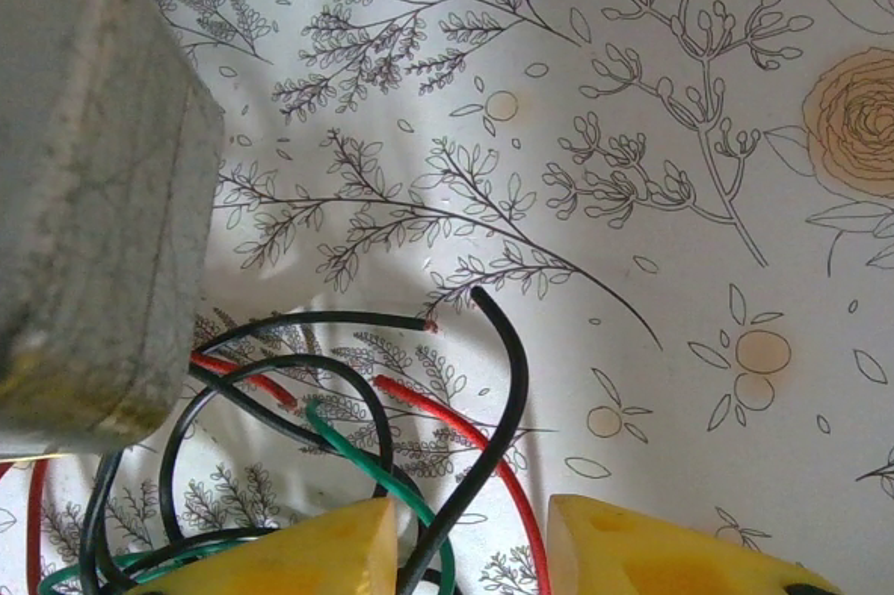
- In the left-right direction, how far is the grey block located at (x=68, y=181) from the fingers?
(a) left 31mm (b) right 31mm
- (a) left 31mm
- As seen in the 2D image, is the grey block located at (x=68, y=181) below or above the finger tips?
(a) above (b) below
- (a) above
